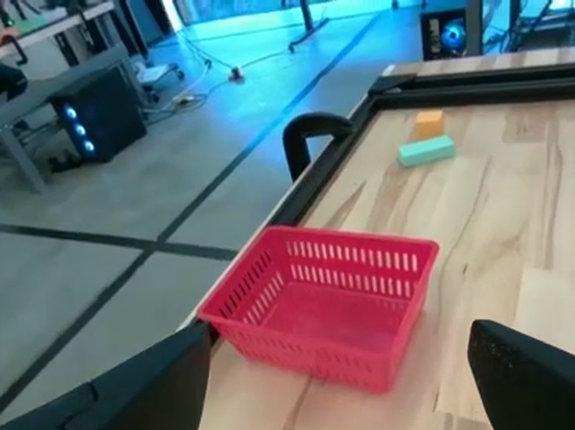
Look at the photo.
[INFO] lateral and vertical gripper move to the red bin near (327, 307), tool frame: Right by 16 millimeters, down by 115 millimeters.
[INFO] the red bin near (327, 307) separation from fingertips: 287 millimeters.
